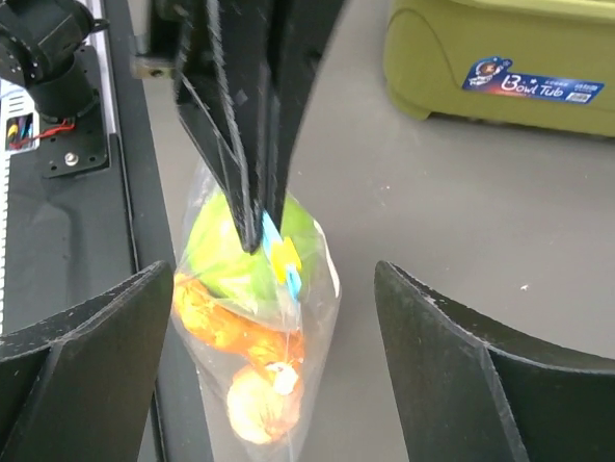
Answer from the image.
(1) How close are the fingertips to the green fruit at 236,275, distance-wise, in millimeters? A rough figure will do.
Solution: My estimate: 58 millimetres.
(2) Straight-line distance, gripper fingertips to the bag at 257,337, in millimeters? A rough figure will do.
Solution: Distance is 80 millimetres.
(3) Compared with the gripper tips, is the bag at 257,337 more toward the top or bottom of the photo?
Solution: The bag at 257,337 is nearer the bottom of the photo than the gripper tips.
